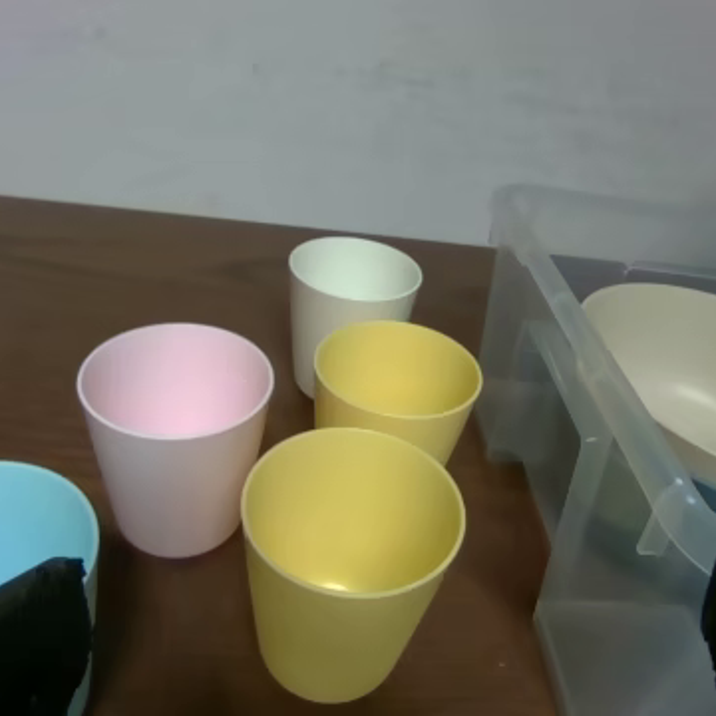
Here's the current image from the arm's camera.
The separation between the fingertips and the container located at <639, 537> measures 131 mm.
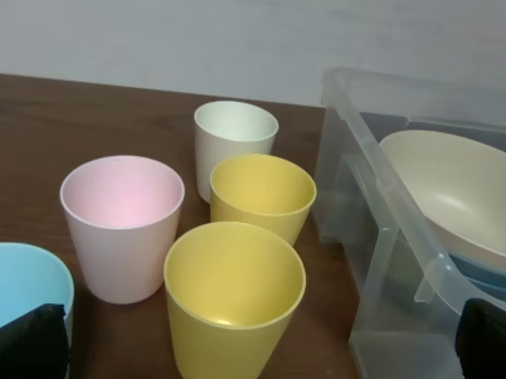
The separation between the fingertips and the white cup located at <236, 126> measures 307 mm.
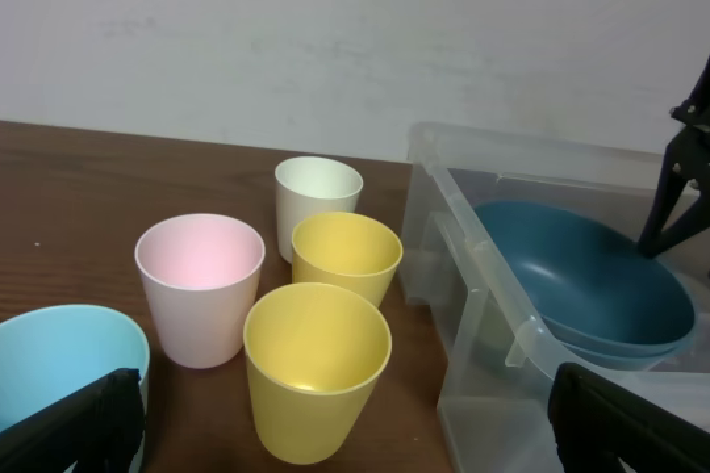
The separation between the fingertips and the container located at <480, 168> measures 332 mm.
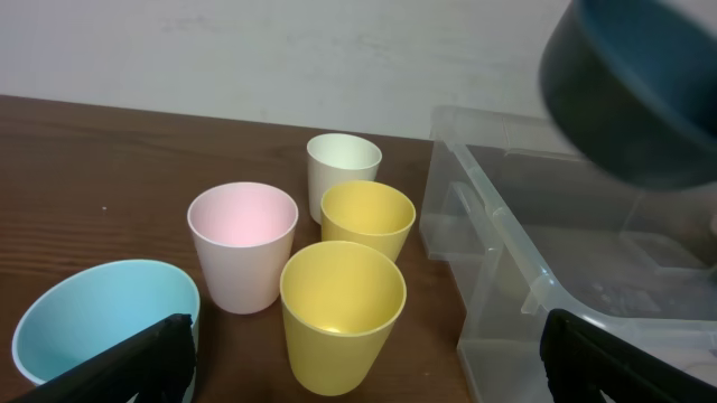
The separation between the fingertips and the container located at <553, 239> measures 411 mm.
